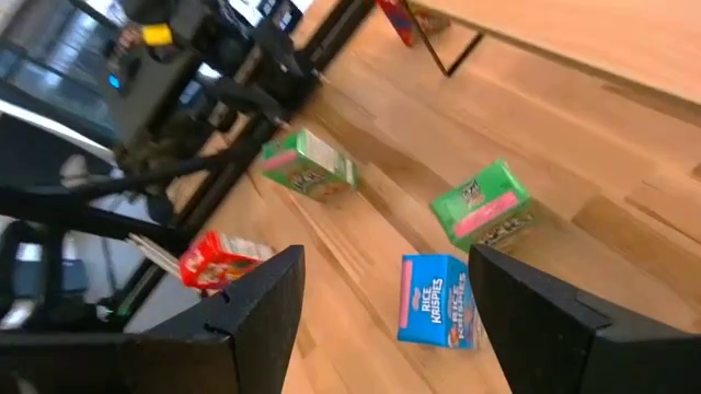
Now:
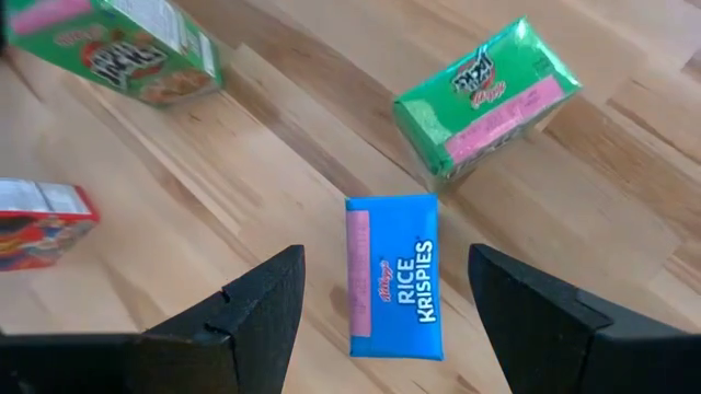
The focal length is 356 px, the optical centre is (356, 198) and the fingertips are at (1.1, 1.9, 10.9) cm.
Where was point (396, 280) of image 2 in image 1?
[421, 298]
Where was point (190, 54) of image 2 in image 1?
[339, 172]
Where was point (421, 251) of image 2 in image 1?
[435, 283]
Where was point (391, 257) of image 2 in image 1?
[420, 286]
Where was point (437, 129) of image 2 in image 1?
[451, 218]
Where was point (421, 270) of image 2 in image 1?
[434, 294]
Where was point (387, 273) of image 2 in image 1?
[417, 294]
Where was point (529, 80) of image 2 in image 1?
[498, 194]
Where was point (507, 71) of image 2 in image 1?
[486, 189]
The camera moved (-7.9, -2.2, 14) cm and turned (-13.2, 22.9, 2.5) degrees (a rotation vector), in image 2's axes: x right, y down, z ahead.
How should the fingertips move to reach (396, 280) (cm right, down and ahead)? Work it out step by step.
Same point in image 1: (421, 298)
Lens distortion: small
Corrected for the turn = (421, 298) rotated by (13.2, -22.9, -2.5) degrees = (279, 213)
Disparity in x = 279 - 396 = -117 px
Pixels from centre = 279 - 356 = -77 px
Depth = (focal length × move right - pixels from centre × move ahead) / disparity = (356 × (-7.9) - (-77) × 14) / (-117) = (-2812.4 - (-1078)) / (-117) = -1734.4 / (-117) = 14.8 cm
Right of the camera = (x - centre x) × depth / focal length = (396 - 356) × 14.8 / 356 = 1.7 cm
Down from the camera = (y - centre y) × depth / focal length = (280 - 198) × 14.8 / 356 = 3.4 cm
Offset = (right, down, depth) - fingertips = (1.7, 3.4, 14.8) - (1.1, 1.9, 10.9) = (0.6, 1.5, 3.9) cm
Between the fingers? no
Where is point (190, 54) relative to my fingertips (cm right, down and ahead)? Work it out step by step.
Same point in image 1: (339, 172)
Lens distortion: small, but the shift is too small to rely on once the turn is undone
Depth ≈ 27.2 cm
Right of the camera ≈ -12.9 cm
Down from the camera ≈ -11.1 cm
Offset = (right, down, depth) - fingertips = (-12.9, -11.1, 27.2) - (1.1, 1.9, 10.9) = (-14.0, -13.0, 16.3) cm
Between the fingers? no
